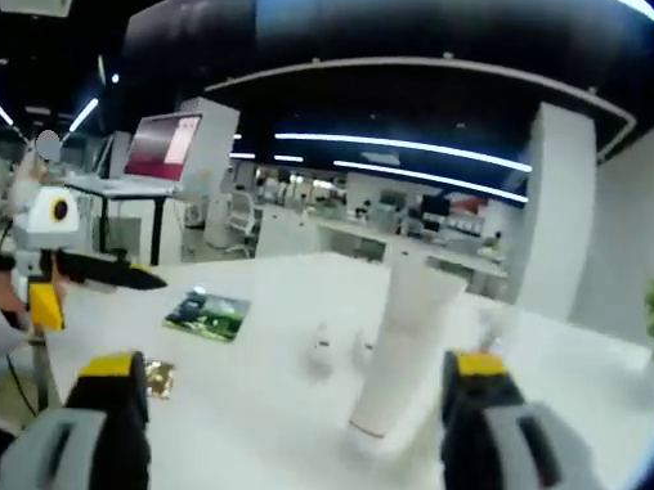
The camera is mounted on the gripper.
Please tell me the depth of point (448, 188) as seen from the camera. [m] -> 5.035 meters.
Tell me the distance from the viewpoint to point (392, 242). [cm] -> 273.7 centimeters.
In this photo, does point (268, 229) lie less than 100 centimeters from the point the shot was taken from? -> No.
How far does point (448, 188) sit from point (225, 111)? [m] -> 4.669 meters.
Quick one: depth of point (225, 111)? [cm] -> 448.0 centimeters.
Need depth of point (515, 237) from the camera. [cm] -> 456.1 centimeters.
